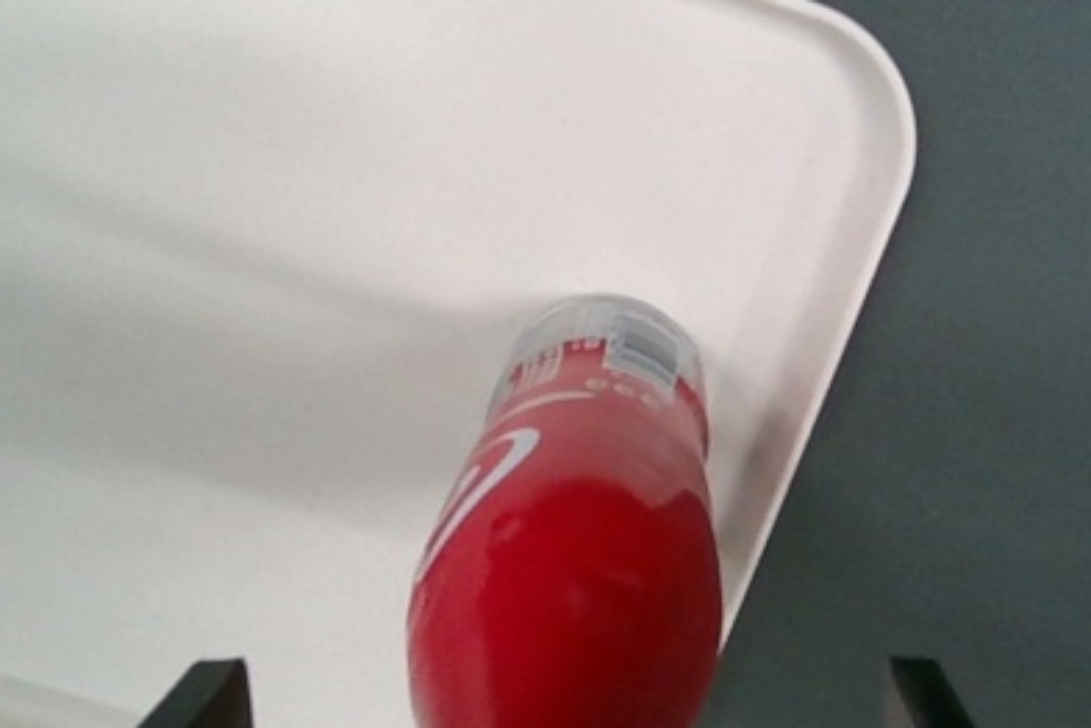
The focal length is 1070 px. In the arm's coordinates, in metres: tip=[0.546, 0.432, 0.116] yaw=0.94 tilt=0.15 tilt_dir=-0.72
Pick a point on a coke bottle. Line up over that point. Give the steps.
Coke bottle: at (570, 590)
Going straight down, the gripper lands at: (556, 680)
Offset right in the image ≈ 0.002 m
Offset up in the image ≈ 0.016 m
Image right, in the arm's axes = (cos(yaw), sin(yaw)) = (cos(0.94), sin(0.94)) = (0.590, 0.808)
Image up, in the arm's axes = (-sin(yaw), cos(yaw)) = (-0.808, 0.590)
Move = offset right * image right + offset up * image up = 0.002 * (0.590, 0.808) + 0.016 * (-0.808, 0.590) = (-0.012, 0.011) m
Goal = tip + move = (0.546, 0.432) + (-0.012, 0.011) = (0.534, 0.443) m
Distance to move = sqrt((-0.012)^2 + 0.011^2) = 0.016 m
Already lined up (within 0.02 m)? 0.016 < 0.02, so yes
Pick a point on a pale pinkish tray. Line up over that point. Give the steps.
Pale pinkish tray: at (140, 201)
Going straight down, the gripper lands at: (556, 680)
Offset right in the image ≈ -0.113 m
Offset up in the image ≈ 0.050 m
Image right, in the arm's axes = (cos(yaw), sin(yaw)) = (cos(0.94), sin(0.94)) = (0.590, 0.808)
Image up, in the arm's axes = (-sin(yaw), cos(yaw)) = (-0.808, 0.590)
Move = offset right * image right + offset up * image up = -0.113 * (0.590, 0.808) + 0.050 * (-0.808, 0.590) = (-0.107, -0.062) m
Goal = tip + move = (0.546, 0.432) + (-0.107, -0.062) = (0.439, 0.370) m
Distance to move = sqrt((-0.107)^2 + (-0.062)^2) = 0.124 m
Already lined up (within 0.02 m)? 0.124 >= 0.02, so no
